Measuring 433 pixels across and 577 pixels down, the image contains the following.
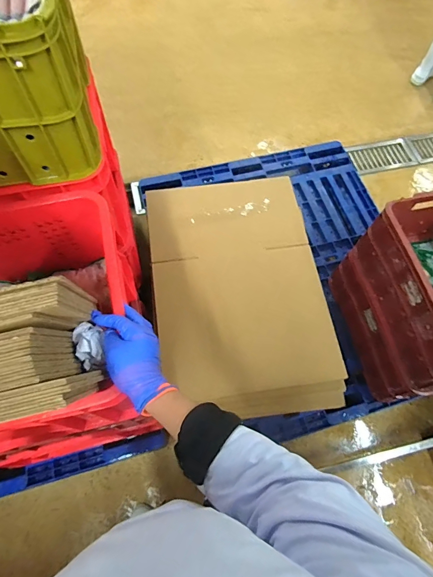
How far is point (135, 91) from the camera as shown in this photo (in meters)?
1.948

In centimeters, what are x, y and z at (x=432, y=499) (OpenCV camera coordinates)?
(76.4, 74.8, 124.9)

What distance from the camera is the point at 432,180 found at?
6.008ft

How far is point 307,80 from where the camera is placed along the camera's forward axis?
2.122 metres

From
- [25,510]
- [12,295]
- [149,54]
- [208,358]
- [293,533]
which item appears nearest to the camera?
[293,533]

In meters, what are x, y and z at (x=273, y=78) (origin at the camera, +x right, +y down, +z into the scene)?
(0.339, -1.252, 2.105)

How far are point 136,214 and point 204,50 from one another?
123.4cm

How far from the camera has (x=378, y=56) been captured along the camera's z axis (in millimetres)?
2220

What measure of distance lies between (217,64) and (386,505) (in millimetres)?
2349

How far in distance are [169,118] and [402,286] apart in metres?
1.530

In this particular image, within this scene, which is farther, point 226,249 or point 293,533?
point 226,249

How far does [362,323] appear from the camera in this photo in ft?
3.988

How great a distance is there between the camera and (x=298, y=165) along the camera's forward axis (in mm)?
1674

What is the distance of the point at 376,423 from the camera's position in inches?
53.64

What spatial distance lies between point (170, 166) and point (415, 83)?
1.579 m

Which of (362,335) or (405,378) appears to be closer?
(405,378)

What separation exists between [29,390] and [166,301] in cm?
62.8

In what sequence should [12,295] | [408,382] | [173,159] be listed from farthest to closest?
[173,159] → [408,382] → [12,295]

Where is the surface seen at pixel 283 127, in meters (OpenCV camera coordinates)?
(0.377, -0.910, 1.993)

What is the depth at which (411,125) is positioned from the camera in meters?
2.000

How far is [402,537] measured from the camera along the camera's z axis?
1.243 metres

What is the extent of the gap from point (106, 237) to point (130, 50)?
78.41 inches

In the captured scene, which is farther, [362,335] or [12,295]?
[362,335]
